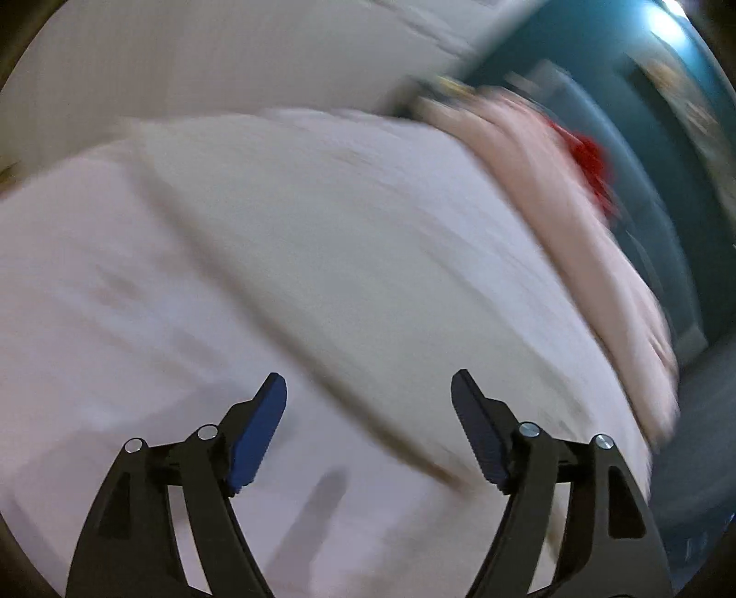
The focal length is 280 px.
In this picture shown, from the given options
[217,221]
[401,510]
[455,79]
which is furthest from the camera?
[455,79]

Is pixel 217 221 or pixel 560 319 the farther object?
pixel 560 319

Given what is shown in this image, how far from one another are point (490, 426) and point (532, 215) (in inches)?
25.02

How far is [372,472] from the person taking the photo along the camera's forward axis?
12.7cm

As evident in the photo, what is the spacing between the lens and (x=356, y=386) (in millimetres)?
147

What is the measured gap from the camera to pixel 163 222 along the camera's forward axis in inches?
4.87

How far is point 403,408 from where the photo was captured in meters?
0.157

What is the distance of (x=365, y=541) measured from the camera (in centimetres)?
10.4

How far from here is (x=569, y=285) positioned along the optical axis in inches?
21.97

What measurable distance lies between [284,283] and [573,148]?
1.104m

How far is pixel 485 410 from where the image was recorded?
0.082 metres

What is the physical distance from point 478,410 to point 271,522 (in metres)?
0.099

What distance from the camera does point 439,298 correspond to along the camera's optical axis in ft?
0.736

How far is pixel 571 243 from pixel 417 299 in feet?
1.874

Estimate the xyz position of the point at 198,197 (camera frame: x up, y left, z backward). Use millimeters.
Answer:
(62, 104, -143)

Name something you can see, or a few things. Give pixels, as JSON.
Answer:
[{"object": "teal wall", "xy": [625, 102]}]

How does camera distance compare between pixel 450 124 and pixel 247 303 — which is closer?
pixel 247 303

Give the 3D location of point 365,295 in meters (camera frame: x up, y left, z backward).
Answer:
(0.003, 0.002, -0.181)
